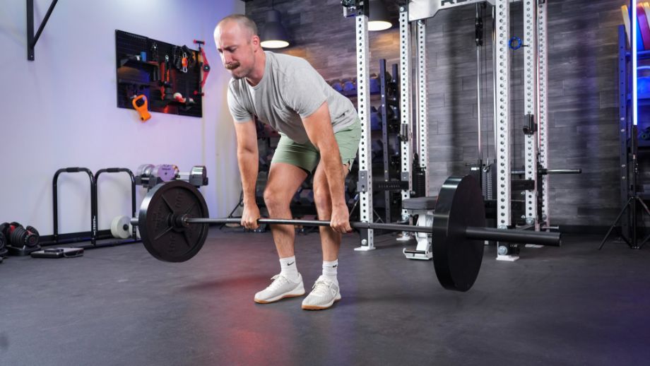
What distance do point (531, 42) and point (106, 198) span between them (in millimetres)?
4123

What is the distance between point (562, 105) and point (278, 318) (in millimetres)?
3833

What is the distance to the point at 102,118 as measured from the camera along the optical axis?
509 centimetres

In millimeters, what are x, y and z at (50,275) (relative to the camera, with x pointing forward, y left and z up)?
(3158, 1664, -563)

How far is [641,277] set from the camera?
9.18 ft

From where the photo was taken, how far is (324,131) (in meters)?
1.98

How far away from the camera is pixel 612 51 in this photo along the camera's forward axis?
4613mm

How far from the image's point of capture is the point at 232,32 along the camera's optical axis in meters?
1.91

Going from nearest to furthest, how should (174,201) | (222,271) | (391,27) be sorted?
(174,201) < (222,271) < (391,27)

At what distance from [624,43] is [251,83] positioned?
11.1 ft

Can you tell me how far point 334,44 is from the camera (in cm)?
614

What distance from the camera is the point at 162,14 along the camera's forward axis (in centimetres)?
574

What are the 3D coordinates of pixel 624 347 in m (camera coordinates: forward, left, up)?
(1.69, -0.97, -0.53)

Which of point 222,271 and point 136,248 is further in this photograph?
point 136,248

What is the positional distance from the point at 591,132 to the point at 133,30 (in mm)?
4596

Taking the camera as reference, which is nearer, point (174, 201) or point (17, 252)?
point (174, 201)

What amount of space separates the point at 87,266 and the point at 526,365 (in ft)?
9.73

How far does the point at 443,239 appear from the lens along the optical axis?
152cm

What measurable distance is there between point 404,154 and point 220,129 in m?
2.72

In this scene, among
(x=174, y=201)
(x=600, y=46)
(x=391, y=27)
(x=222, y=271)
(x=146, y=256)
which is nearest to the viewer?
(x=174, y=201)

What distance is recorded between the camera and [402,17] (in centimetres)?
465

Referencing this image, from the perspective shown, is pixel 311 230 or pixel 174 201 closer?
pixel 174 201

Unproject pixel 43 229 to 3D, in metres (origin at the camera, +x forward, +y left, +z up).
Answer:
(4.64, 2.51, -0.41)
